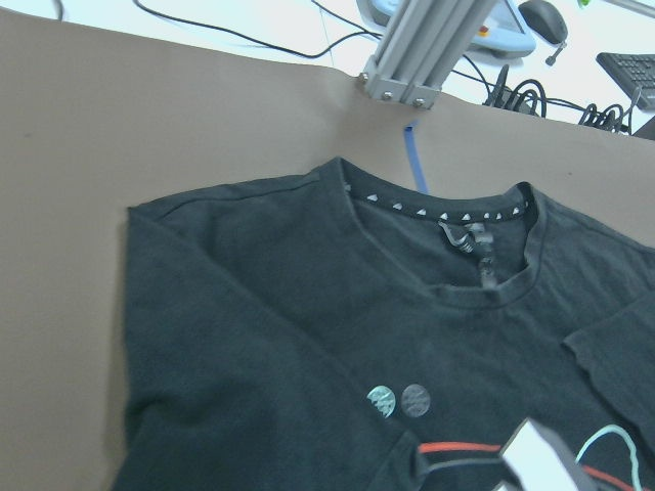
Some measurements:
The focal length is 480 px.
Q1. What is the distance between the camera and the surface at (508, 197)? In cm, please.
A1. 40.7

Q2. From this vantage point, how far off is the surface at (517, 253)? In cm, please.
A2. 38.1

Q3. Which sits further from the lens, the surface at (370, 209) or the surface at (101, 458)?
A3. surface at (370, 209)

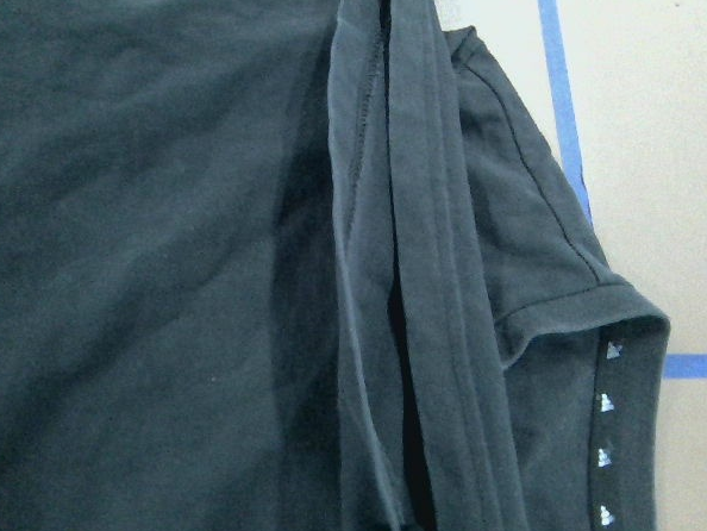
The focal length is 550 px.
Q4. What is the distance between the camera and the surface at (193, 88)? In cm, please.
A4. 21.4

Q5. From this vantage point, how far off is the surface at (45, 283)? In cm, please.
A5. 18.9

Q6. Which sits further from the lens, the surface at (539, 480) or the surface at (695, 307)?
A6. surface at (695, 307)

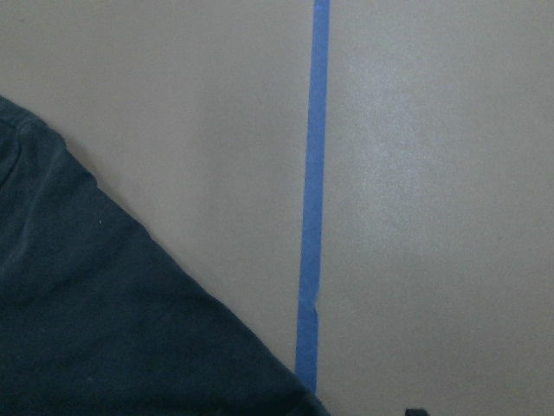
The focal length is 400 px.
Q7. What is the distance between the camera and the surface at (22, 191)? In cm, please.
A7. 23.5

Q8. From this vantage point, how far off is the surface at (196, 68)? In cm, please.
A8. 25.2

Q9. Which sits further from the lens, the surface at (102, 61) or the surface at (314, 136)?
A9. surface at (102, 61)

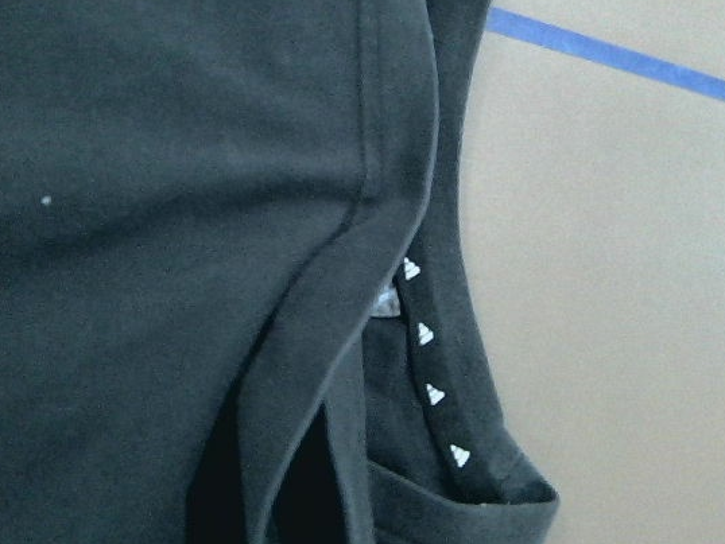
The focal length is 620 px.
Q10. What is the distance between the camera and the surface at (194, 358)? In cm, please.
A10. 14.1

Q11. From this vantage point, how far off is the surface at (406, 461)? In cm, please.
A11. 17.8

Q12. Which sits further from the lens, the surface at (515, 74) or the surface at (124, 458)?
A12. surface at (515, 74)

